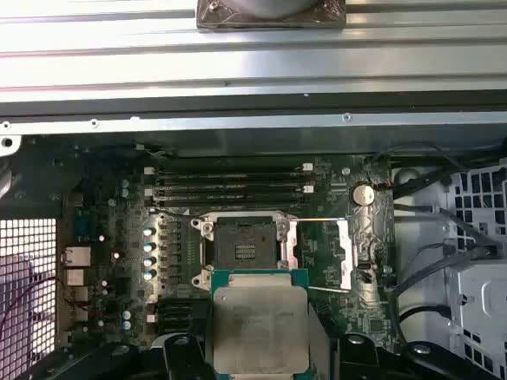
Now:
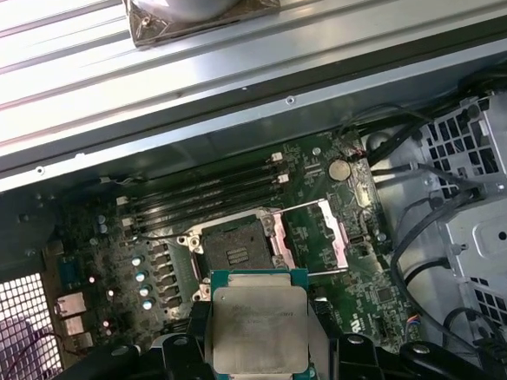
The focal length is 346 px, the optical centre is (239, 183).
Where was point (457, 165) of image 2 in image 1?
[480, 219]
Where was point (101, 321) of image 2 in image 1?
[100, 279]
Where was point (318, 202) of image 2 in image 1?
[337, 220]
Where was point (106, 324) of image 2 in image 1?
[104, 283]
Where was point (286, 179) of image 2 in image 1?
[310, 190]
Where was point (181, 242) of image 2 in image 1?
[195, 225]
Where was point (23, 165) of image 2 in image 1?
[80, 114]
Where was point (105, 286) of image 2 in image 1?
[112, 248]
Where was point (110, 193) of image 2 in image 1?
[138, 160]
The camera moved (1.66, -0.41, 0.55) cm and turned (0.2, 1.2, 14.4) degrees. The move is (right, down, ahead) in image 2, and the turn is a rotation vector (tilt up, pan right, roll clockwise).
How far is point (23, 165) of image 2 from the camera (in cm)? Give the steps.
Same point in image 1: (80, 114)
Lens distortion: small
Without the rotation = (80, 114) rotated by (-0.2, -1.2, -14.4) degrees = (59, 158)
Parallax in x = 59 - 23 = 36 px
Pixels from centre = 59 - 239 = -180 px
Depth = (focal length × move right - pixels from centre × move ahead) / parallax = (346 × 1.66 - (-180) × 0.55) / 36 = (574.36 - (-99)) / 36 = 673.36 / 36 = 18.7 cm
